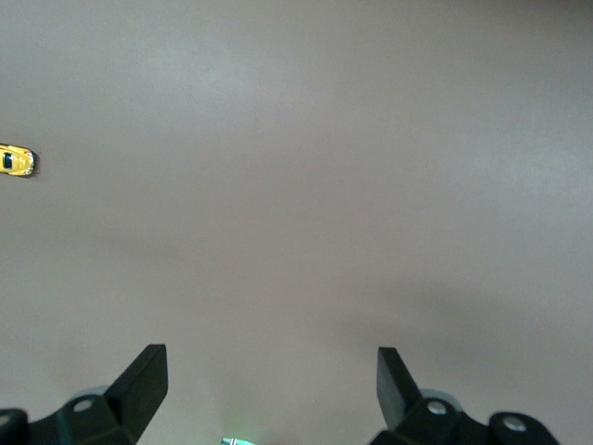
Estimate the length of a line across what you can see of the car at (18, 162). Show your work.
True size ≈ 4.7 cm
Endpoints: (18, 146), (18, 176)
Apparent size = 176 - 146 = 30 px
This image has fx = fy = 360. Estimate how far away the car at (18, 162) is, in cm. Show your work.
Distance = focal length · true size / apparent size = 360 · 4.7 / 30 = 56.4 cm
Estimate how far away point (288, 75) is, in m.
0.536
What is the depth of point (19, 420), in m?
0.118
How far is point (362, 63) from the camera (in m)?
0.525
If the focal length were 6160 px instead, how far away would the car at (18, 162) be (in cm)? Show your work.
Distance = focal length · true size / apparent size = 6160 · 4.7 / 30 = 965.1 cm
